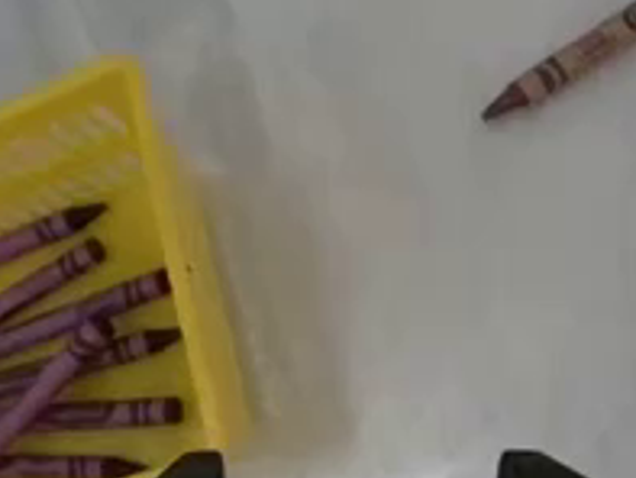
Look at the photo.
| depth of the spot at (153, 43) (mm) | 326 |
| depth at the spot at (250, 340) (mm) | 293 |
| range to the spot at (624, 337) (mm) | 262 |
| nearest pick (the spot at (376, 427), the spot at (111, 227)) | spot at (376, 427) |
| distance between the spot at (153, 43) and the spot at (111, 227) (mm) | 58 |
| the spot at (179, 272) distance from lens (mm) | 251 |
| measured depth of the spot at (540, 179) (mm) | 276 |
